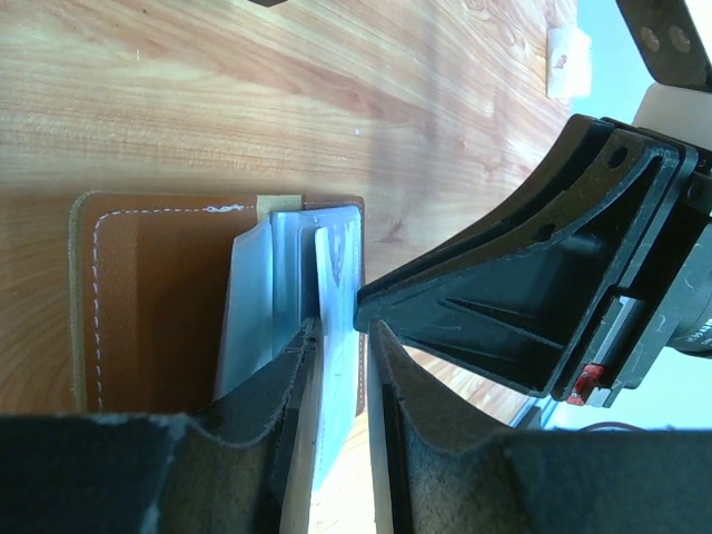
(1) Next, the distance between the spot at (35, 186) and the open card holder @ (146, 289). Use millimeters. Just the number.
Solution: 39
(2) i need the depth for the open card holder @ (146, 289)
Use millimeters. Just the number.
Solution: 134
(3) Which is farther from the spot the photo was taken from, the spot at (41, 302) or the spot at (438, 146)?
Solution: spot at (438, 146)
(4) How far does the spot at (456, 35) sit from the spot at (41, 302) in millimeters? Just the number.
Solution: 288
